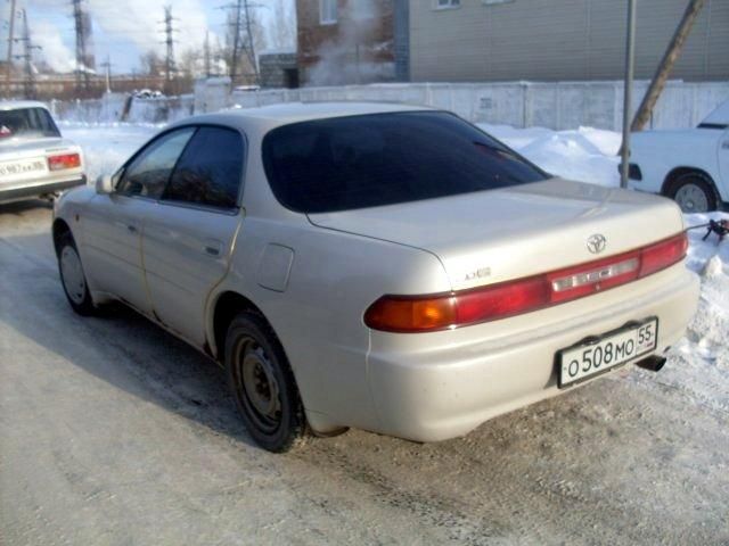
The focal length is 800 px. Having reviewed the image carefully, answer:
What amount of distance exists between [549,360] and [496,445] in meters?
0.77

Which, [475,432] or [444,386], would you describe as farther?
[475,432]

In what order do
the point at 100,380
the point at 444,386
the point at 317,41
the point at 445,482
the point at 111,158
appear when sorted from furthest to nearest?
1. the point at 317,41
2. the point at 111,158
3. the point at 100,380
4. the point at 445,482
5. the point at 444,386

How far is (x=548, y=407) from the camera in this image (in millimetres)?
3979

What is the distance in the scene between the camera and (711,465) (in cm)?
338

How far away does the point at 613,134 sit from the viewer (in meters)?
15.9

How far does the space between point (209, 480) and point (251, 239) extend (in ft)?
3.46

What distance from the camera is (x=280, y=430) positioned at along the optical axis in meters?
3.56

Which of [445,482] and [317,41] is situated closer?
[445,482]

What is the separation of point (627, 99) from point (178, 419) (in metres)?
4.33

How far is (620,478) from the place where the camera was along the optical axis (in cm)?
331

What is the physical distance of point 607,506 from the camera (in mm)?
3107

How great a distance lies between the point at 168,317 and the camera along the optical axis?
4434mm

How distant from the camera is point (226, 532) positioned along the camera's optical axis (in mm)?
3033

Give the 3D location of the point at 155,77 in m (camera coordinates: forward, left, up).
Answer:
(69.94, 18.19, 17.00)

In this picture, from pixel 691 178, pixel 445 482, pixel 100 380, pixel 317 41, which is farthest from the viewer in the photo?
pixel 317 41

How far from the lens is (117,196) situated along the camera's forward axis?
5.01 metres

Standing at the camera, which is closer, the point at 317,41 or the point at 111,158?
the point at 111,158

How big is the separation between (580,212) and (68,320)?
12.8 ft

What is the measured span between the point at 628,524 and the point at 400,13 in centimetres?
2999

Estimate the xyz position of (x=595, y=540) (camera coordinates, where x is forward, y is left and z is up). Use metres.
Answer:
(2.90, -0.83, -0.97)

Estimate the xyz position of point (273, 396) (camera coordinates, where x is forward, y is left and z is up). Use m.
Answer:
(3.58, 0.40, -0.55)

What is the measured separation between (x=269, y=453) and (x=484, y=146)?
1.95 m
